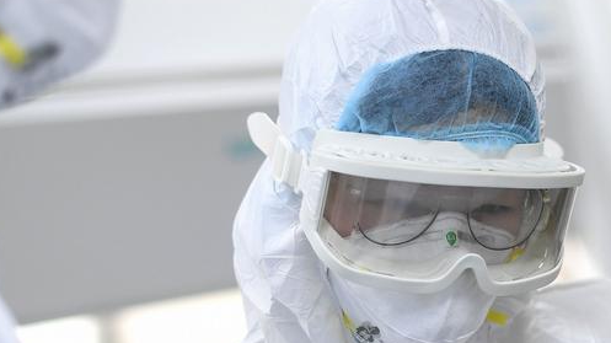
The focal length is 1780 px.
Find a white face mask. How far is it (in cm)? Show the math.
Position in the image: (421, 321)
Endpoints: (343, 319), (507, 323)
Apparent span = √((507 − 343)² + (323 − 319)²) = 164 px
Physical span ≈ 11.1 cm
Distance from the camera = focal length × physical span ÷ apparent span = 1780 × 11.1 ÷ 164 = 120.5 cm
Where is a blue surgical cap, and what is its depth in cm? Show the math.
Position in the image: (444, 100)
Endpoints: (350, 95), (536, 105)
Apparent span = √((536 − 350)² + (105 − 95)²) = 186 px
Physical span ≈ 12.4 cm
Distance from the camera = focal length × physical span ÷ apparent span = 1780 × 12.4 ÷ 186 = 118.7 cm
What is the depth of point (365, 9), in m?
1.213
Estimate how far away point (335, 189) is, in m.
1.184
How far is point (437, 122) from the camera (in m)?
1.179
